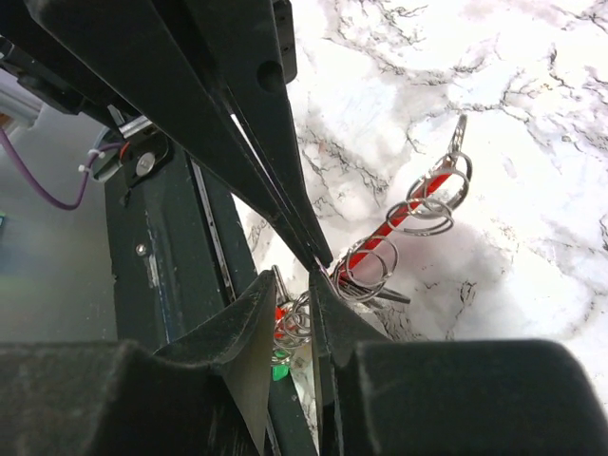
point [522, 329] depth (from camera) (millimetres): 188
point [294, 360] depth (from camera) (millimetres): 247
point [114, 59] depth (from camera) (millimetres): 84
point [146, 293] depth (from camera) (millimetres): 344
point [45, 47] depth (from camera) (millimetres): 90
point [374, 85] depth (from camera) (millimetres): 289
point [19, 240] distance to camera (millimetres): 531
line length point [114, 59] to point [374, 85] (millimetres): 239
